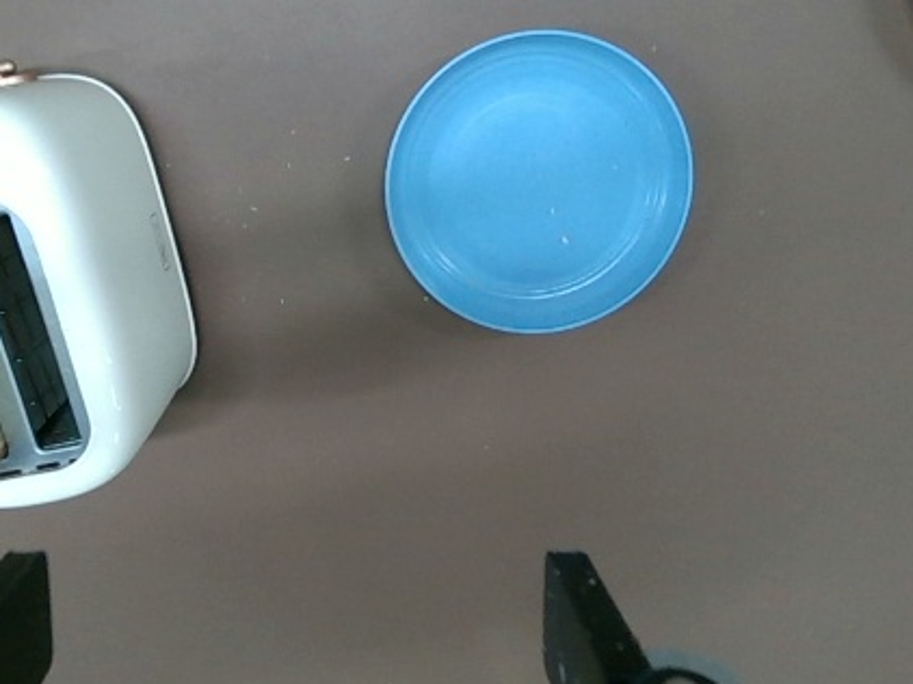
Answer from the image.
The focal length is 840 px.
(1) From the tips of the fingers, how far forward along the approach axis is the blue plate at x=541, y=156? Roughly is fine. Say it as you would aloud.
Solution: forty centimetres
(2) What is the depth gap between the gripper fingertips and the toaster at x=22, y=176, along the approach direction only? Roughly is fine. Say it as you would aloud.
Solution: twenty-five centimetres
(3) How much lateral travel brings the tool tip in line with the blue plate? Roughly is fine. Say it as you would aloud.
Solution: right: thirteen centimetres
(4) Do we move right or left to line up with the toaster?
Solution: left
